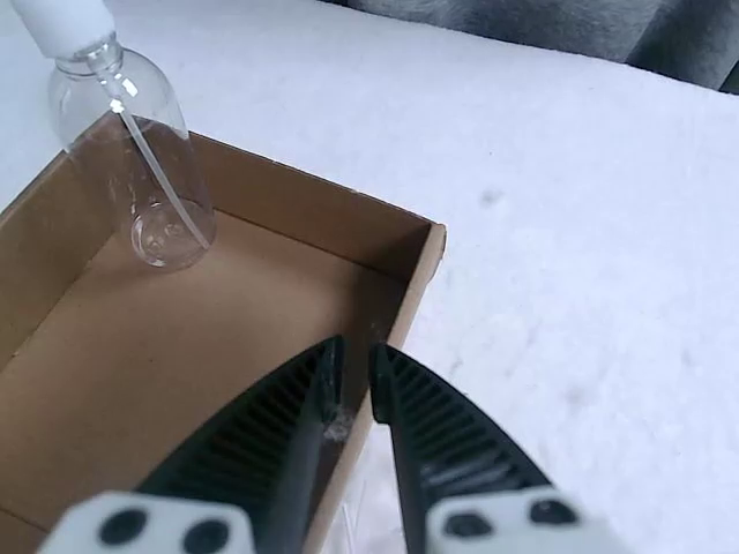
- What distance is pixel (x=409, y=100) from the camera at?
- 352 millimetres.
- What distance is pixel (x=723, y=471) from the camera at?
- 240 millimetres.
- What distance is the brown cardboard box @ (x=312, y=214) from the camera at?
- 259 millimetres.
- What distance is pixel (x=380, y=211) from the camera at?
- 237 millimetres.
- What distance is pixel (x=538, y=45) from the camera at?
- 425 millimetres.
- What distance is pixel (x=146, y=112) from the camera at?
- 196 millimetres.
